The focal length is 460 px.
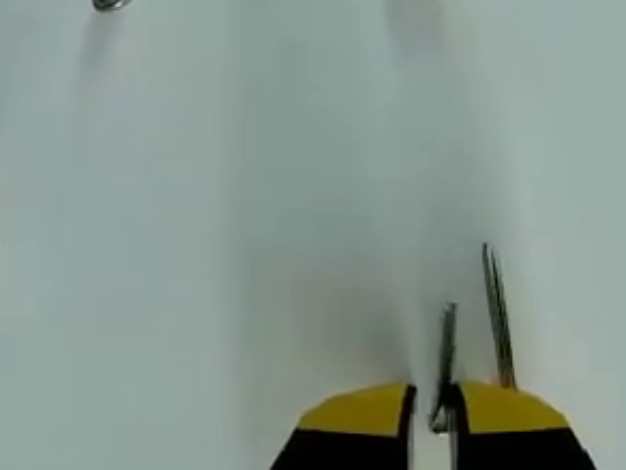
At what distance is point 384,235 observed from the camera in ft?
0.444

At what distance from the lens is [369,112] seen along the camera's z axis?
14.2 cm

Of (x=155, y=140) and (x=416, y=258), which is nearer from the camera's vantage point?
(x=416, y=258)

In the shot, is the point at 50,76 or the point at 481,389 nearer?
the point at 481,389

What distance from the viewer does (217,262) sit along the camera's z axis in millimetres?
143

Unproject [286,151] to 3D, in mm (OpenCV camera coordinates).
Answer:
(-9, -27, 145)

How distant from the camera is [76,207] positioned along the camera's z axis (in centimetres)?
15.6

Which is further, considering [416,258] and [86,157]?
[86,157]

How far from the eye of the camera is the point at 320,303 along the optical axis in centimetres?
13.5

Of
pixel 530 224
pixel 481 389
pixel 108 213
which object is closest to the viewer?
pixel 481 389

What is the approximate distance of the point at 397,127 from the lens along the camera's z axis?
0.140 meters

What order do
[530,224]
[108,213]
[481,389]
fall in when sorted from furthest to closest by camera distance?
[108,213], [530,224], [481,389]

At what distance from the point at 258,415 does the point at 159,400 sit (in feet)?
0.114

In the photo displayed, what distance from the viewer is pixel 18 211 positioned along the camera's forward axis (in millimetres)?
161

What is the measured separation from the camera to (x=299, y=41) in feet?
0.495

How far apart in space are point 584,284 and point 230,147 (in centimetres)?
12.3

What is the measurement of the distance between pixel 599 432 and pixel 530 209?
0.255 feet

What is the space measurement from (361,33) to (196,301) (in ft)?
0.349

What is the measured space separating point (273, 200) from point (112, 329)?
73 mm

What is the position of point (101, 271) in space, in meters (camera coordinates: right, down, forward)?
(-0.076, 0.014, 0.149)

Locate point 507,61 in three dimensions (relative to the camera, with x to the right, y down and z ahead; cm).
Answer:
(6.6, -6.0, 13.8)

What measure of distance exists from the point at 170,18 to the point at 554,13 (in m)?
0.152

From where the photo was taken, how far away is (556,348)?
0.397 feet
